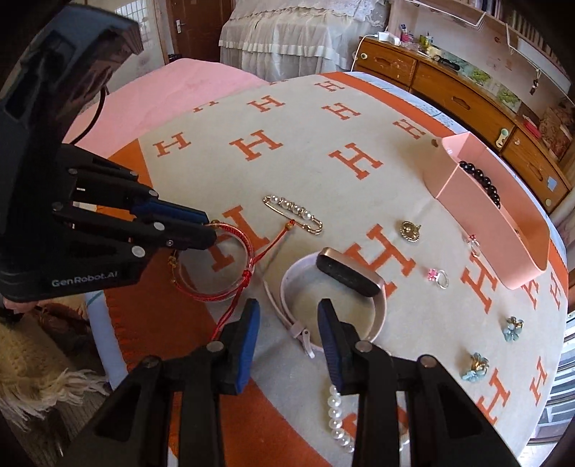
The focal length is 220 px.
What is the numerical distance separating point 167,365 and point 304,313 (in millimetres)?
89

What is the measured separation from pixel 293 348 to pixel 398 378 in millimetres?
72

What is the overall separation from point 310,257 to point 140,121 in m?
0.811

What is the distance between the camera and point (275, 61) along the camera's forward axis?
107.4 cm

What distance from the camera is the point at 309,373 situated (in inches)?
4.50

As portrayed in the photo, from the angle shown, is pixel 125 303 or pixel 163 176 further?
pixel 163 176

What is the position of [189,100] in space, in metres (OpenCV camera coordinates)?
(-0.343, -0.513, 0.585)

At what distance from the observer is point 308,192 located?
18.2 centimetres

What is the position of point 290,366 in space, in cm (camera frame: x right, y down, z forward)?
(0.2, 7.0, 11.6)

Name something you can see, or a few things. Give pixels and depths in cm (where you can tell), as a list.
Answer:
- dark bead bracelet [482,179]
- pink-stone ring [438,276]
- pale pink smartwatch [344,276]: 13.2 cm
- gold pendant [410,230]: 16.0 cm
- pearl strand [337,420]

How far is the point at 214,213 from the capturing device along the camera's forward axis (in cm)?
17.1

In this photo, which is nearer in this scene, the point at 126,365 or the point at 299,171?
the point at 126,365

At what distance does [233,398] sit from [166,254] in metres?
0.114

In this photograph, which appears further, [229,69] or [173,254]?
[229,69]

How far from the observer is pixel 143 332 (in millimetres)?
121

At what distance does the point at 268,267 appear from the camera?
14.8cm

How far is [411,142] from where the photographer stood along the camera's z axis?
0.772 feet

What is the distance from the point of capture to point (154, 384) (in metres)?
0.049
